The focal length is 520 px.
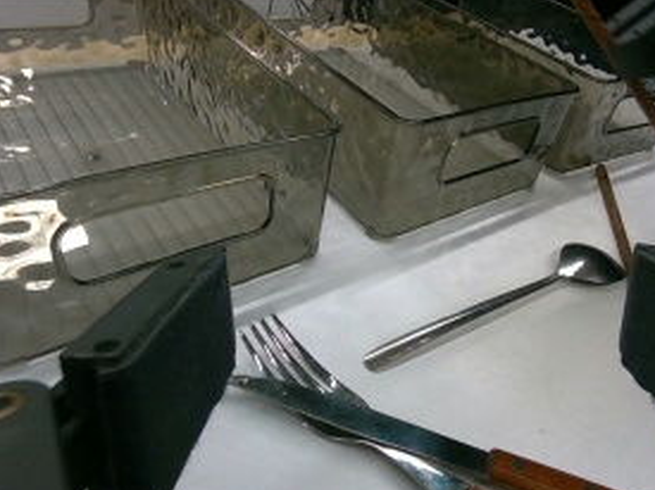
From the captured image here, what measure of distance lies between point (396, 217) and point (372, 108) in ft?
0.21

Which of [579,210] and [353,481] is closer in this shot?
[353,481]

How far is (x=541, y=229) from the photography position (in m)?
0.32

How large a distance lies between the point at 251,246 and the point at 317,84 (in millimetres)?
107

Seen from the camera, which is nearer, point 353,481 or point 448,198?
point 353,481

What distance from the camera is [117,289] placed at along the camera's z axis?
21.3cm

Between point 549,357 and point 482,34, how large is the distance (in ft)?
0.81

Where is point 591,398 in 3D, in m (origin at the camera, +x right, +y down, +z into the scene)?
(0.121, 0.070, 0.224)

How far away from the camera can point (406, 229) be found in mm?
296

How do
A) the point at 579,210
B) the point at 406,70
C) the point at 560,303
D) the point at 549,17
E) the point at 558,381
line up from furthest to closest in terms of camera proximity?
the point at 549,17
the point at 406,70
the point at 579,210
the point at 560,303
the point at 558,381

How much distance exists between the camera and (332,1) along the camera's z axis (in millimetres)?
479

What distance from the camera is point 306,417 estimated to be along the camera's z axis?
0.652 ft

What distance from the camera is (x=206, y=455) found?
0.624ft

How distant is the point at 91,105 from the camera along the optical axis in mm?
364

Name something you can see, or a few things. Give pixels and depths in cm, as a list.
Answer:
- wooden-handled knife (420, 441): 19.1 cm
- spoon (484, 308): 25.8 cm
- fork (294, 362): 22.3 cm

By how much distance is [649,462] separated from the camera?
201 millimetres

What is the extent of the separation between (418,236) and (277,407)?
0.14 m

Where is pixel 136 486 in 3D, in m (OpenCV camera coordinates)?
(-0.023, 0.030, 0.068)
